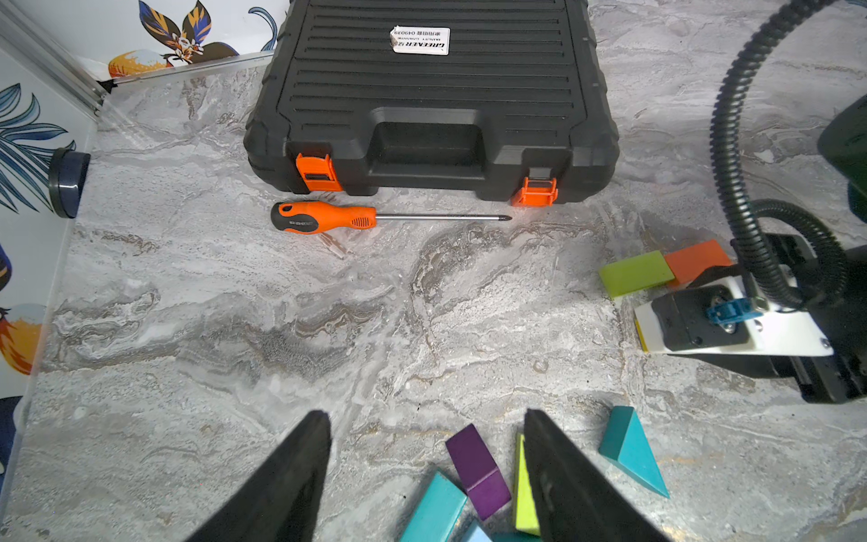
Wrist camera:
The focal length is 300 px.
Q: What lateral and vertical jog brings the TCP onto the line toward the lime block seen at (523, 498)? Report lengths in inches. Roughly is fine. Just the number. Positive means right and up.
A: [3, -7]
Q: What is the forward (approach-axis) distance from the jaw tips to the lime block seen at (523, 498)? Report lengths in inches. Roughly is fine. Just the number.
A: 3
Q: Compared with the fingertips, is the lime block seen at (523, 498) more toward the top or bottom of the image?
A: bottom
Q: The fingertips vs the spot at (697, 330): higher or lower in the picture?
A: lower
